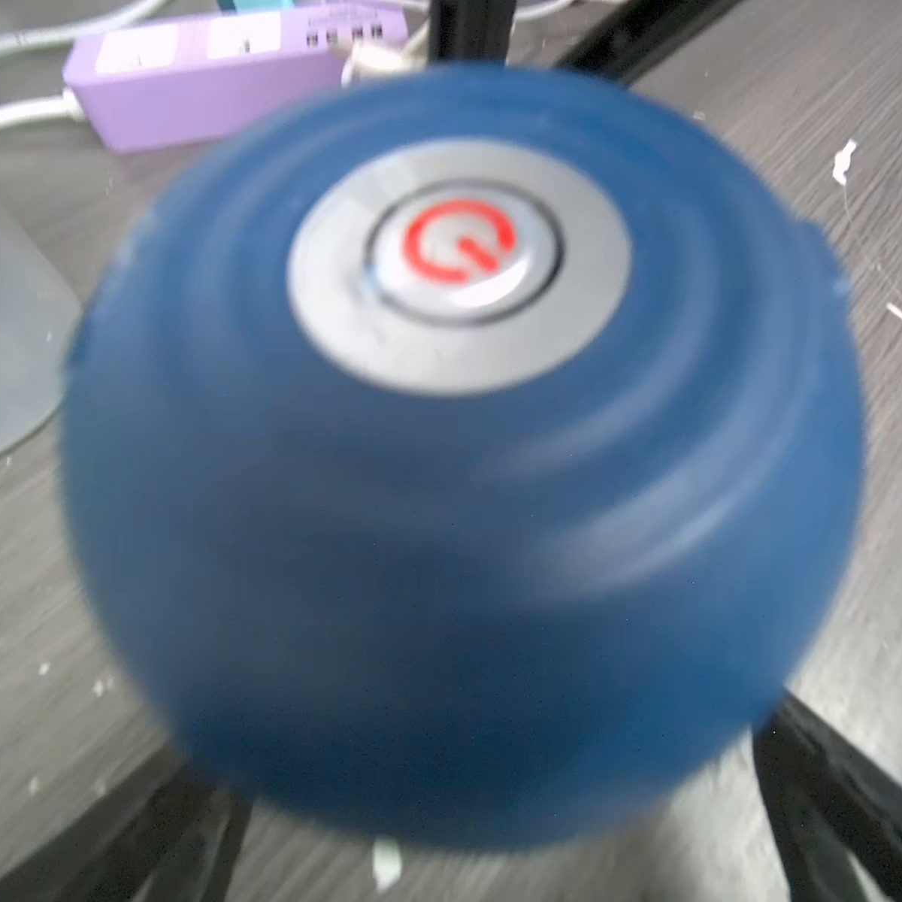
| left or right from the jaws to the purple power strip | left |
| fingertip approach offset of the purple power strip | 21.2 centimeters |
